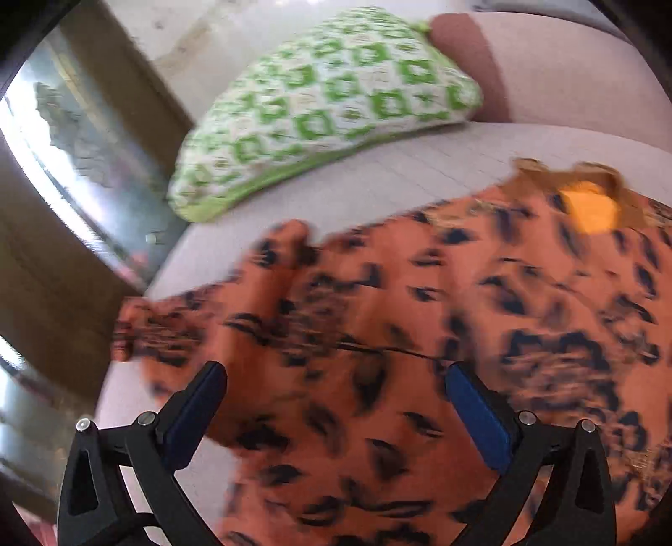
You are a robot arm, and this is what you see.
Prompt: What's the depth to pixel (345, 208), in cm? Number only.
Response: 22.7

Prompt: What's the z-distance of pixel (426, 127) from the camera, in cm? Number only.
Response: 27.2

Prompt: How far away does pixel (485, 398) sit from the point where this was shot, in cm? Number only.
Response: 7.3

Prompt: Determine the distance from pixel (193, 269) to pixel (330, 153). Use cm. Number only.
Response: 24.0

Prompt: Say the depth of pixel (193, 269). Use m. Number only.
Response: 0.304

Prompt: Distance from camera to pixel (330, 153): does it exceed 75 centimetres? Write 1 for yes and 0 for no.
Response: 0

